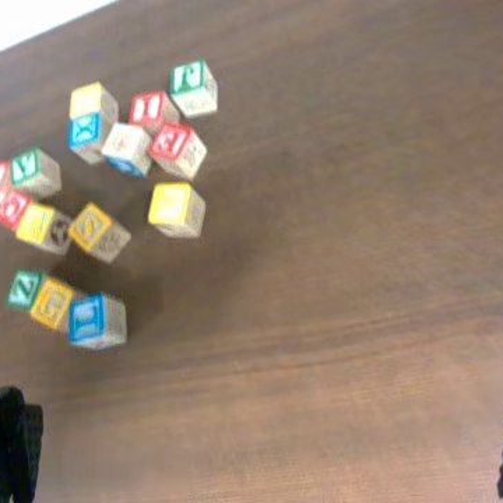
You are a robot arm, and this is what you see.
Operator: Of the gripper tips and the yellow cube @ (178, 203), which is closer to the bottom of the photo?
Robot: The gripper tips.
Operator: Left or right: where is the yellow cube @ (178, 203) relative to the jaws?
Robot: Left.
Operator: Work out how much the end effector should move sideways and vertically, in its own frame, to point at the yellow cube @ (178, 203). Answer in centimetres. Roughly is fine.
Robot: Left: 6 cm; down: 4 cm.
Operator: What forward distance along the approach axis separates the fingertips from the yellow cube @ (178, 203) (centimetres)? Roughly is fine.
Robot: 25 cm.
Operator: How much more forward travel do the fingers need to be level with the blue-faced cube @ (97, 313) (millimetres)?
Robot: 209 mm.
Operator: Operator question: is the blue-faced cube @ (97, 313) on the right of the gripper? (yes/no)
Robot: No.
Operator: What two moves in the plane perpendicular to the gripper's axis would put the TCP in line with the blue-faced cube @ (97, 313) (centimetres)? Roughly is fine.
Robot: Left: 11 cm; down: 11 cm.
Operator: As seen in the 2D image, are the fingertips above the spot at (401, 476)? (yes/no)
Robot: Yes.
